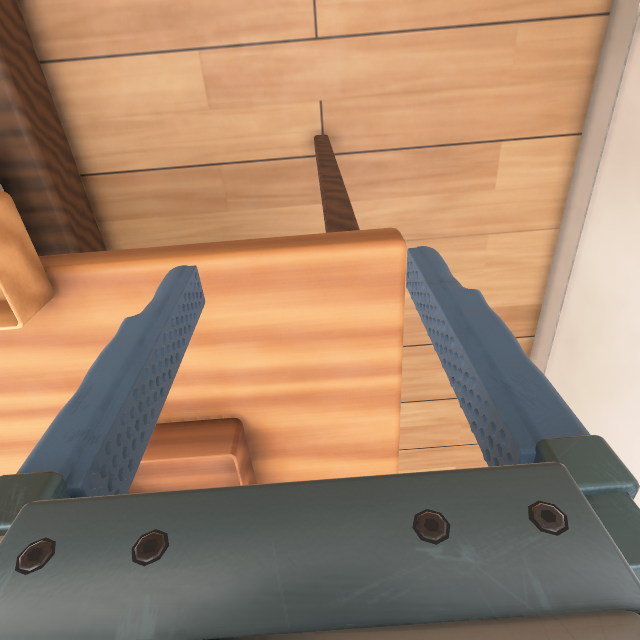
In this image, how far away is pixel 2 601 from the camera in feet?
0.17

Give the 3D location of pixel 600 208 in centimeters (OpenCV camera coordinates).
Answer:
(66.4, -26.4, 99.9)

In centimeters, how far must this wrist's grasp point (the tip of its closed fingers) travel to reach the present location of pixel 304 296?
19.7

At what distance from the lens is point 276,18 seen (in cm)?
89.6

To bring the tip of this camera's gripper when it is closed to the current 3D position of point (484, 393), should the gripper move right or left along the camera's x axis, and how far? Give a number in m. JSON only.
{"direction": "right", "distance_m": 0.043}

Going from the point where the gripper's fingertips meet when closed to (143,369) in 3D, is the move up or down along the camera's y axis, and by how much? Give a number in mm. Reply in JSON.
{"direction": "down", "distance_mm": 30}

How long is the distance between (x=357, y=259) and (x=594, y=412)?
1.04 m

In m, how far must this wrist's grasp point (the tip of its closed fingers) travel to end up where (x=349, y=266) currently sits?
0.19

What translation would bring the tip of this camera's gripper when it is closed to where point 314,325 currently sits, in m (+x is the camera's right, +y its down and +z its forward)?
(0.001, 0.023, 0.212)

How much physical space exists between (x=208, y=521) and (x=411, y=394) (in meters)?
1.46

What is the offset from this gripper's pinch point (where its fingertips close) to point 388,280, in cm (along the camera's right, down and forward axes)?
(6.5, -1.6, 19.1)

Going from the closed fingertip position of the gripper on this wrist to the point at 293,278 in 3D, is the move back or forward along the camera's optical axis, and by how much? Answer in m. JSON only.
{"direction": "forward", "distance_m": 0.187}

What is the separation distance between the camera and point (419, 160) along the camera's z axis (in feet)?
3.47

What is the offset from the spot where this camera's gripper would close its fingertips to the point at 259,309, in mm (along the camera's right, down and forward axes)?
(-46, 8, 202)

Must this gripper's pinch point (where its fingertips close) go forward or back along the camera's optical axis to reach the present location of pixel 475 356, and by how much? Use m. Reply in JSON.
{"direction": "back", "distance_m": 0.065}

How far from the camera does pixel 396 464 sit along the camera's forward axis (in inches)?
18.97

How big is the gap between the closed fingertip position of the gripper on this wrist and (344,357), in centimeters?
24.0

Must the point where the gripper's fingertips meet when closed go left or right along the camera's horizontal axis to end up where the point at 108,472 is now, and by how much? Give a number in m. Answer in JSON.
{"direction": "left", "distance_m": 0.037}

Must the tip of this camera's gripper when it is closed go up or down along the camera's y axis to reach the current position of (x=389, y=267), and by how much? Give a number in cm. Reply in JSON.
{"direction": "up", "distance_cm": 2.6}

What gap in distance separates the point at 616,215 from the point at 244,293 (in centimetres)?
96.1
